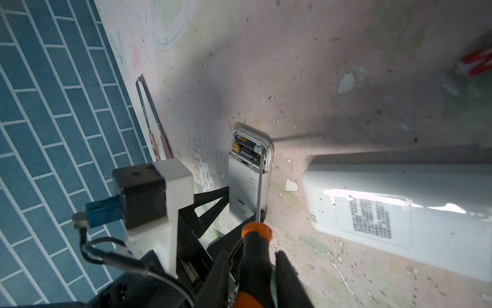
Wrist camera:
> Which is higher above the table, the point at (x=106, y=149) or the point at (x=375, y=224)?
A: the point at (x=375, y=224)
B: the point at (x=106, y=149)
B: the point at (x=106, y=149)
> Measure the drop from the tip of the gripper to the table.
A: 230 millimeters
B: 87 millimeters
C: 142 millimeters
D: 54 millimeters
B: 87 millimeters
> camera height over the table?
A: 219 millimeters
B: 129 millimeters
B: 129 millimeters
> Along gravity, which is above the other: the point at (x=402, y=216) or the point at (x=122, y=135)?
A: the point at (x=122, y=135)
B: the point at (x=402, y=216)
A: the point at (x=122, y=135)
